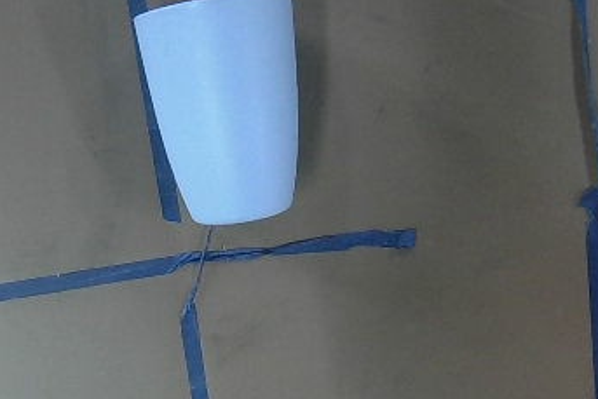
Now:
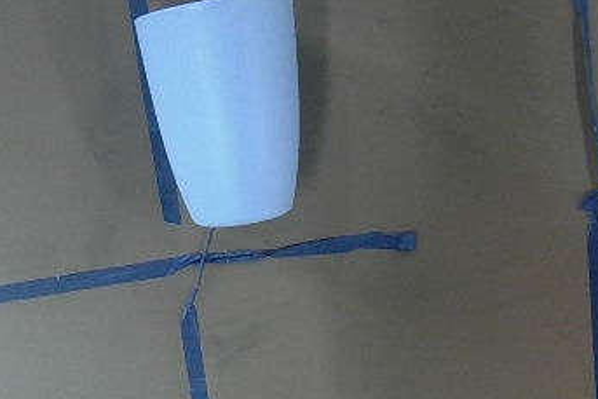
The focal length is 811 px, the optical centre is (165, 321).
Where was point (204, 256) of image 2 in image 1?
[204, 255]
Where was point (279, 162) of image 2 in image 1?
[278, 160]
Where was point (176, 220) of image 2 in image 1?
[176, 218]
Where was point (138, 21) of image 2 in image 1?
[137, 20]
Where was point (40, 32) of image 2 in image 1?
[40, 31]
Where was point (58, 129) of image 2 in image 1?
[57, 128]
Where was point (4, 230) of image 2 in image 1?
[4, 229]
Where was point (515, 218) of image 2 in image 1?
[513, 216]
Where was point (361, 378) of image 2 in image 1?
[361, 376]
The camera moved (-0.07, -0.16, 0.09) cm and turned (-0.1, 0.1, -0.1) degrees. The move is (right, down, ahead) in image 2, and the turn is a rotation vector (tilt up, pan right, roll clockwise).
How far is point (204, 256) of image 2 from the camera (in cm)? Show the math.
In image 1: (204, 255)
Lens distortion: small
Without the rotation = (204, 255) rotated by (0.1, -0.1, 0.1) degrees = (203, 254)
Parallax in y = 254 - 256 = -2 px, too small to triangulate
Depth ≈ 46.2 cm
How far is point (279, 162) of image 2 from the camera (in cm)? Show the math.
In image 1: (278, 160)
Lens distortion: small
Without the rotation = (278, 160) rotated by (0.1, -0.1, 0.1) degrees = (277, 159)
Parallax in y = 159 - 162 = -3 px, too small to triangulate
Depth ≈ 40.1 cm
